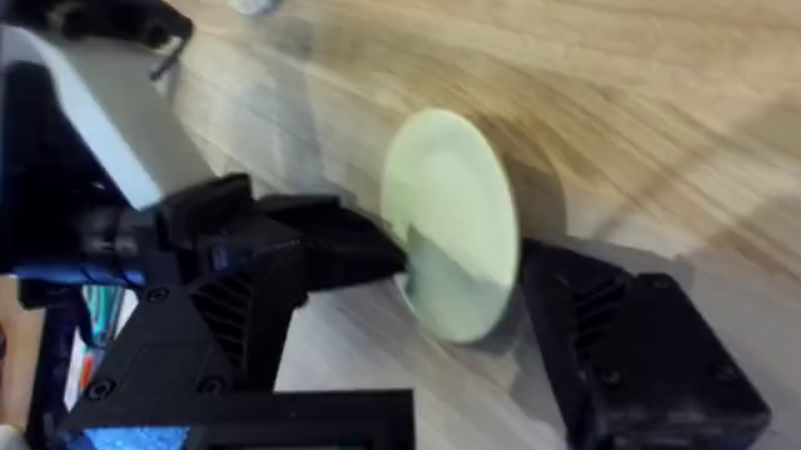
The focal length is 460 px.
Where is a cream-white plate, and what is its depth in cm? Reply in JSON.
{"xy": [448, 216], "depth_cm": 23.0}
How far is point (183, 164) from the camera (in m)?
0.264
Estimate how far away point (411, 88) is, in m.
0.274
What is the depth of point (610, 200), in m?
0.202
